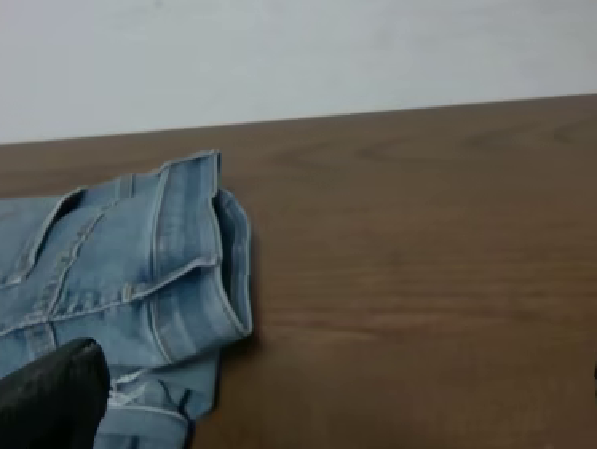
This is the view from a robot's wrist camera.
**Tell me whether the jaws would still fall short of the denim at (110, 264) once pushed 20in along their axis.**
No

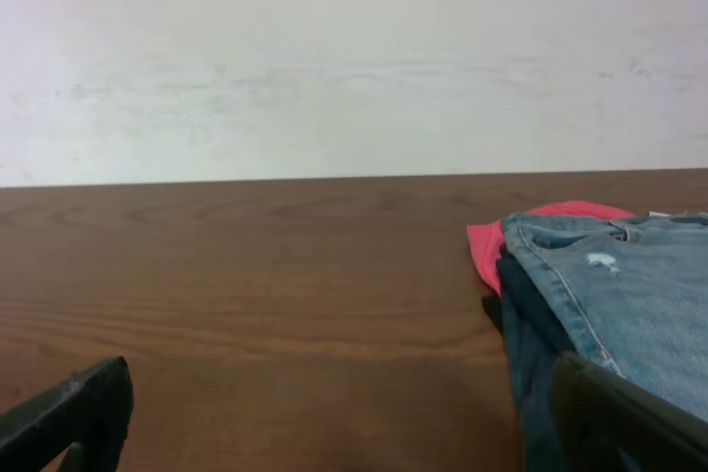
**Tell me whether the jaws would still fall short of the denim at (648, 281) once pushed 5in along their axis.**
Yes

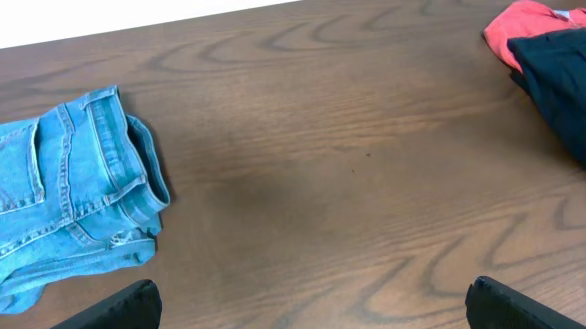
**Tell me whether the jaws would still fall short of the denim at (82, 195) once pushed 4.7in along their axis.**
Yes

